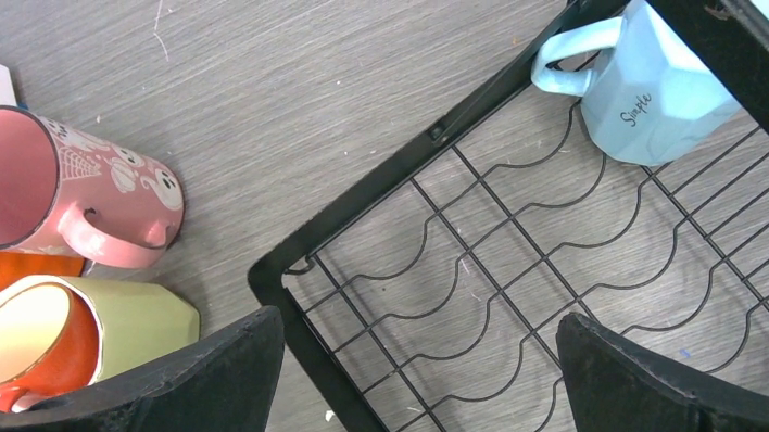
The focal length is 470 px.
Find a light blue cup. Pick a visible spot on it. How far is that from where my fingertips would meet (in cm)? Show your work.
Where the fingertips would meet: at (419, 323), depth ≈ 14.9 cm
Light blue cup: at (656, 102), depth ≈ 23.3 cm
Forward = object depth - fingertip depth = 23.3 - 14.9 = 8.4 cm
Right of the fingertips ≈ 11.7 cm
Down from the fingertips ≈ -10.0 cm
Distance = √(forward² + right² + down²) = √(8.4² + 11.7² + (-10.0)²) = 17.5 cm
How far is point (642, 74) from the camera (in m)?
0.227
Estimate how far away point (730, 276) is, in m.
0.316
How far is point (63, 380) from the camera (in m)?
0.259
